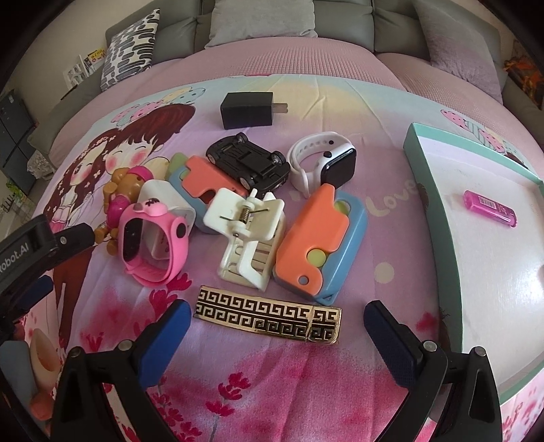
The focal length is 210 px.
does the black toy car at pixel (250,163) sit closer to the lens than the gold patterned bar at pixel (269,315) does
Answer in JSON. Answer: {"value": false}
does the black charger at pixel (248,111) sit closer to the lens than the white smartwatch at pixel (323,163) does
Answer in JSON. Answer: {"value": false}
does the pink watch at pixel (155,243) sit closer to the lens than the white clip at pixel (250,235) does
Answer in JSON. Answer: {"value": false}
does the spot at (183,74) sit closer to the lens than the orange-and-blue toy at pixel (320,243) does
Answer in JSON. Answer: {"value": false}
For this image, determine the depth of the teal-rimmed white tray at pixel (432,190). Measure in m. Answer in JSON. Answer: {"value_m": 0.111}
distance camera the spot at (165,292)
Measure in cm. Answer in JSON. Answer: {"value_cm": 12.5}
